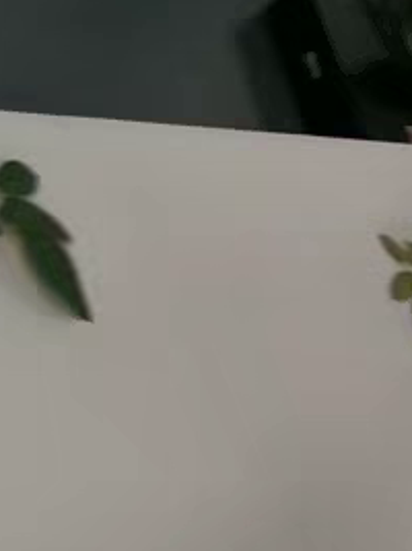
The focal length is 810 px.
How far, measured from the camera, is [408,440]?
31.38 inches

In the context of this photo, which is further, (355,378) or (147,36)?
(147,36)

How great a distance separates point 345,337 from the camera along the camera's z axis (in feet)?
2.627

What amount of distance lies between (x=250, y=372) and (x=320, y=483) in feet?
0.374

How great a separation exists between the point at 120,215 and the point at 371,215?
384mm

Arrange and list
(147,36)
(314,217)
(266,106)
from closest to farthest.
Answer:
(314,217) < (147,36) < (266,106)

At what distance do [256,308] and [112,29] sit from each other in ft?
4.932

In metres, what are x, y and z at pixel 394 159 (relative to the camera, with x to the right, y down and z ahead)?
(0.245, -0.148, 1.048)

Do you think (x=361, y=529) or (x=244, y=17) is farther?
(x=244, y=17)

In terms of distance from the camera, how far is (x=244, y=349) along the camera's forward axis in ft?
2.268

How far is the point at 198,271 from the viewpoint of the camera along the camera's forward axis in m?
0.697

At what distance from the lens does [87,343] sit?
582mm

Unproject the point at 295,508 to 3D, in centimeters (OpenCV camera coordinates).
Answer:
(7.4, 19.2, 64.7)

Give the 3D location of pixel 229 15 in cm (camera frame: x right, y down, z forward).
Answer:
(7.5, -76.2, 246.1)

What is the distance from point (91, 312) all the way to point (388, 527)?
13.54 inches

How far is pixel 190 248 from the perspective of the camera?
27.64 inches

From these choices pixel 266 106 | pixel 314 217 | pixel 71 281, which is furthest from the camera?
pixel 266 106

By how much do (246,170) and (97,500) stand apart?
392 millimetres

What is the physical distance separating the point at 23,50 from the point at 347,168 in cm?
110.1

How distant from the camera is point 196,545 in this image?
56.4cm

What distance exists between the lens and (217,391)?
646 mm

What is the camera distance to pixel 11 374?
52.9 cm
